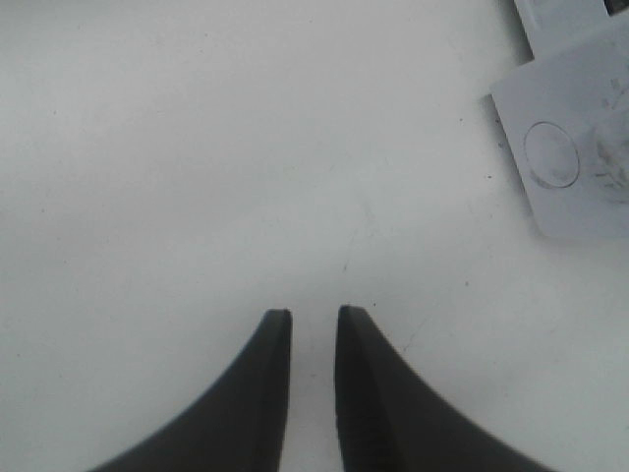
(1) How much distance lies between the spot at (578, 301) and the spot at (328, 94), point to point (cm)? No need to be exact. Number only.
Solution: 20
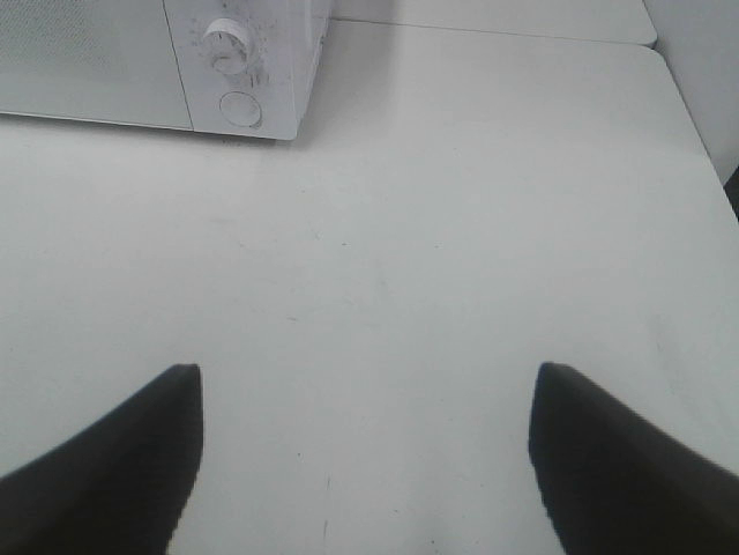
(2) How much distance lies between the spot at (144, 230) and the spot at (733, 384), point to point (cm)? No need to be exact. Number only.
Solution: 45
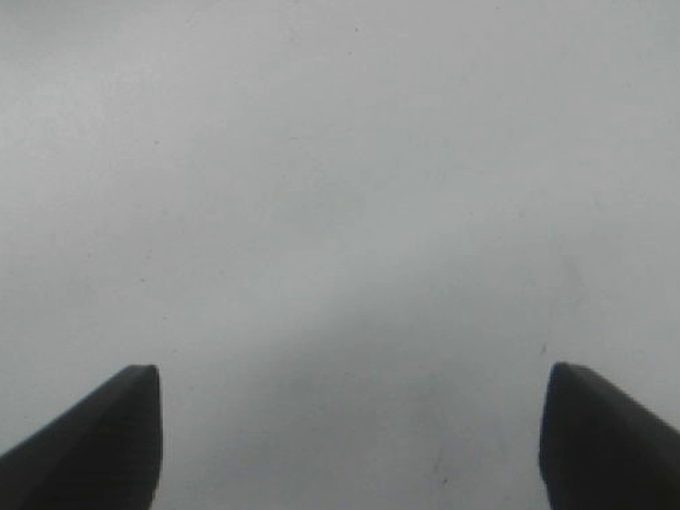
(3) How much distance lies between the spot at (457, 151) and the spot at (6, 434), point to point (cm)? No need to be exact. Number only.
Solution: 19
